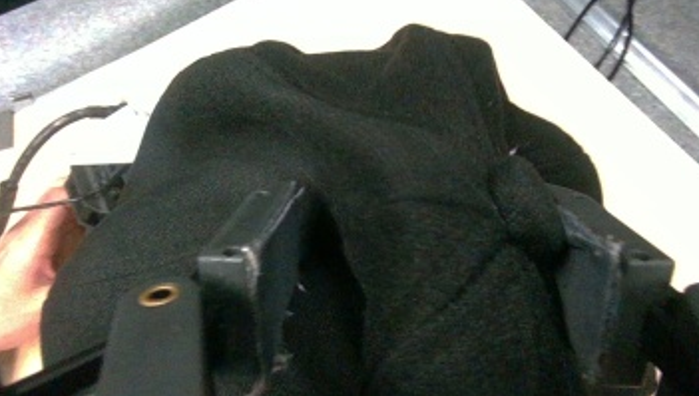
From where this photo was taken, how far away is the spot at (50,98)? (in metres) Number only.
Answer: 0.457
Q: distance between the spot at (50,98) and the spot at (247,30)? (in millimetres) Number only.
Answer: 213
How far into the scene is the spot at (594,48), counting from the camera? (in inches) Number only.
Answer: 46.6
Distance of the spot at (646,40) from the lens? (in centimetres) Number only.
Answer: 118.2
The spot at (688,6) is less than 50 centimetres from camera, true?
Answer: No.
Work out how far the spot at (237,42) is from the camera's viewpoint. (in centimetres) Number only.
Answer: 45.8
